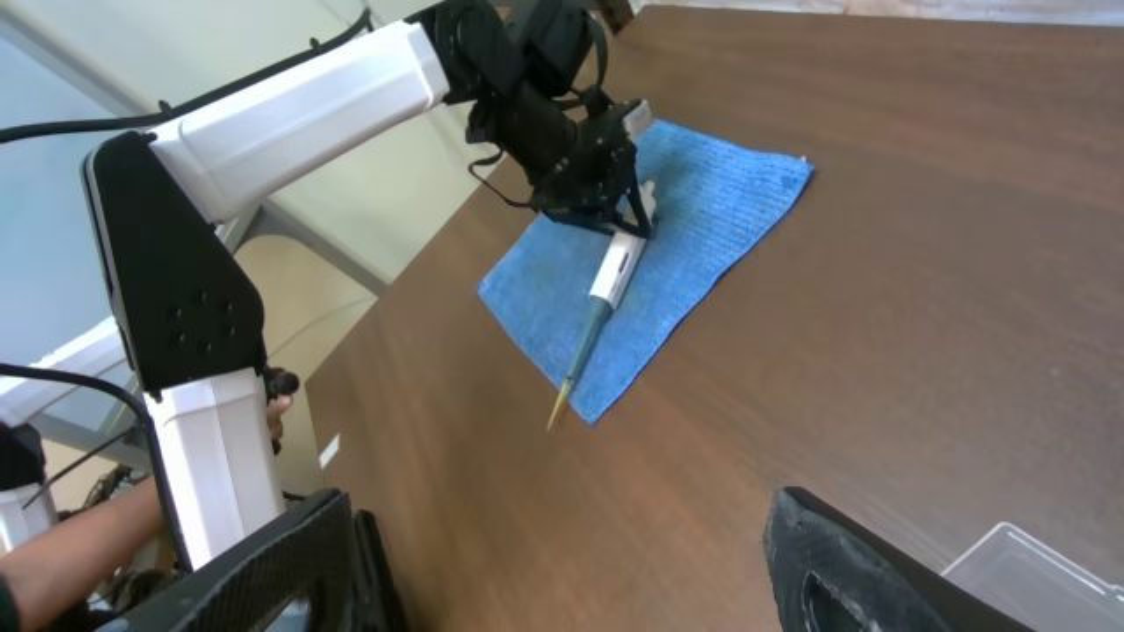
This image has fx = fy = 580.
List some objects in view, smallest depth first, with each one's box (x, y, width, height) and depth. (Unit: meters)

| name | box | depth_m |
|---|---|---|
| clear plastic container | [943, 523, 181, 109] | 0.300 |
| blue cloth | [479, 121, 334, 304] | 0.569 |

